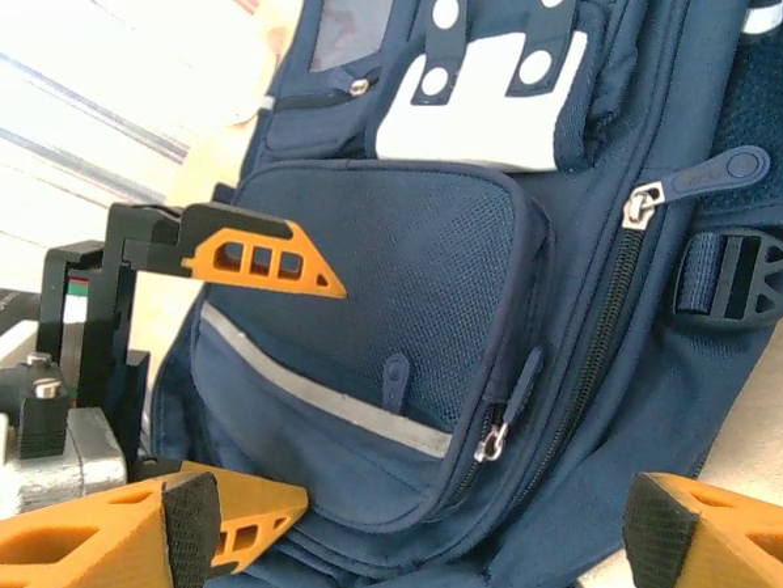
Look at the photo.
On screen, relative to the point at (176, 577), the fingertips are higher.
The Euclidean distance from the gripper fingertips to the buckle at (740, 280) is 12 centimetres.
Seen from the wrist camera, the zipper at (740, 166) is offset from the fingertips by 10 centimetres to the right.
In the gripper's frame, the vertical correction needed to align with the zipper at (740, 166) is 5 centimetres up.
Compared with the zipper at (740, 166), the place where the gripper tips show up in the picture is lower.
